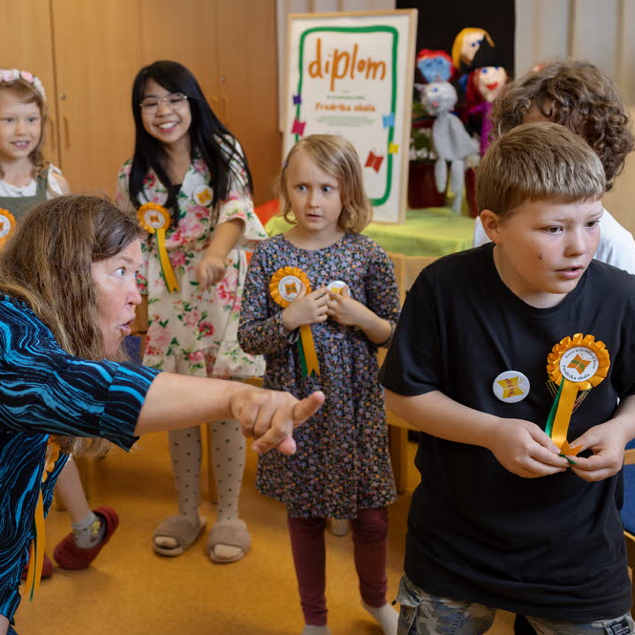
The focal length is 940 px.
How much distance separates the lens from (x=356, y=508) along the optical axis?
7.06 ft

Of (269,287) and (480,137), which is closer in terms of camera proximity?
(269,287)

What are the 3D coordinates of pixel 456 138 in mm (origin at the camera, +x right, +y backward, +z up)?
(512, -3431, 656)

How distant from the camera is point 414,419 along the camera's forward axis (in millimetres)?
1453

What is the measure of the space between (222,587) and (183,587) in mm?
107

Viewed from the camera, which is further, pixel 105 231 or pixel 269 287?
pixel 269 287

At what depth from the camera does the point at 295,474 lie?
2145 millimetres

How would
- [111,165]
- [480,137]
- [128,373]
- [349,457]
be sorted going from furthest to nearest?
[111,165] → [480,137] → [349,457] → [128,373]

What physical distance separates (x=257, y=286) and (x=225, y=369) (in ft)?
1.67

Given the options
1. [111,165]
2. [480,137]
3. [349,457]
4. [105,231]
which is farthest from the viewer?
[111,165]

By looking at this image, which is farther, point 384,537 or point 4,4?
point 4,4

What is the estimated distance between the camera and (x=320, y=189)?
2.11 meters

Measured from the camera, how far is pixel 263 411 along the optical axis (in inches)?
33.7

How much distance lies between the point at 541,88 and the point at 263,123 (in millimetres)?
3277

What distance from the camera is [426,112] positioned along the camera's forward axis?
11.3 ft

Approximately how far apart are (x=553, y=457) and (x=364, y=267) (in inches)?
36.7

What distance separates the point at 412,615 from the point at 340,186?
1.02 meters

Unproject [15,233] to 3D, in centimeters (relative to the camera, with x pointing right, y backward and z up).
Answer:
(-41, -126, 11)

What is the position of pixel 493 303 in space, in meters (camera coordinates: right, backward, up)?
(0.27, -1.42, 0.02)

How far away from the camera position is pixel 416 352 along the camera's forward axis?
57.4 inches

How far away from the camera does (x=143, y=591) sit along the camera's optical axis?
254cm

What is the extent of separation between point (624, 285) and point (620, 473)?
0.99ft

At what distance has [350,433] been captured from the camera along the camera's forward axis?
214 centimetres
